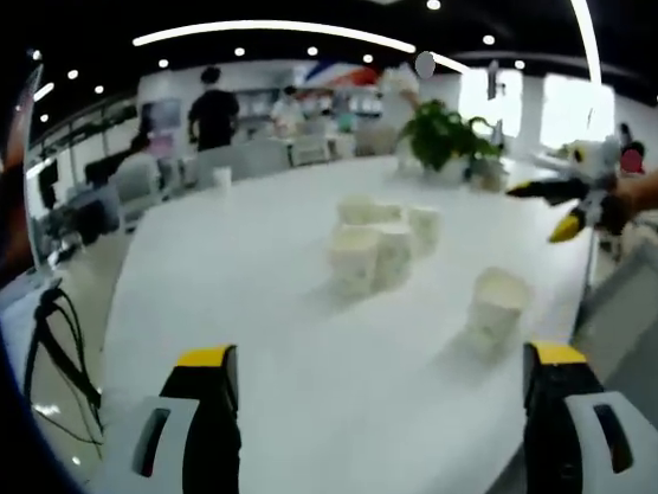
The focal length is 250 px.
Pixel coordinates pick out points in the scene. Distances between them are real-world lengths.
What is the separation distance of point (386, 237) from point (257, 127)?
5.591m

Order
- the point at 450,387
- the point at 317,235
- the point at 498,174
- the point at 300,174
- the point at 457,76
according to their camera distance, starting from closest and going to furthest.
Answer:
the point at 450,387
the point at 317,235
the point at 498,174
the point at 300,174
the point at 457,76

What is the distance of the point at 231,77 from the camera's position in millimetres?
4308

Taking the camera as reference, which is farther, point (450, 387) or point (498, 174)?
point (498, 174)

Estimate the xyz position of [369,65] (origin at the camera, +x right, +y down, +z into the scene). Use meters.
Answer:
(0.945, -5.141, 5.786)

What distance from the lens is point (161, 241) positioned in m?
0.585

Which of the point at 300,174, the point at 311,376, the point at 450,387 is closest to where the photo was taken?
the point at 450,387

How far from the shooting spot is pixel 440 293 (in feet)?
1.109

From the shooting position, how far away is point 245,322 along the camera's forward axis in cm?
32.1

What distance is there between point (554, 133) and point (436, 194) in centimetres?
528.9

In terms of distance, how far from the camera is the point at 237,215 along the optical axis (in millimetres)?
698

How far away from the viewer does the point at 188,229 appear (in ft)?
2.102

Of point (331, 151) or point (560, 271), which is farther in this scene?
point (331, 151)

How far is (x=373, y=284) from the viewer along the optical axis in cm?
35.8

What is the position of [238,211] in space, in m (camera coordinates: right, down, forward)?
(-0.277, -0.104, 0.728)

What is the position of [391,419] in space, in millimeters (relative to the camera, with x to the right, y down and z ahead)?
(50, 159, 188)

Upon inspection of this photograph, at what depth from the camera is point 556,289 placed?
28.9 cm

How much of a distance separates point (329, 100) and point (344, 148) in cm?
322.4

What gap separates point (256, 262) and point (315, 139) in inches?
119.83

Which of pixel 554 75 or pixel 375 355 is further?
pixel 554 75

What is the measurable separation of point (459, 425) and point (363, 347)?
0.457 ft

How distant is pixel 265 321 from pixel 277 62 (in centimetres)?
623.7

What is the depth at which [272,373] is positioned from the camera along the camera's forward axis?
0.247 m
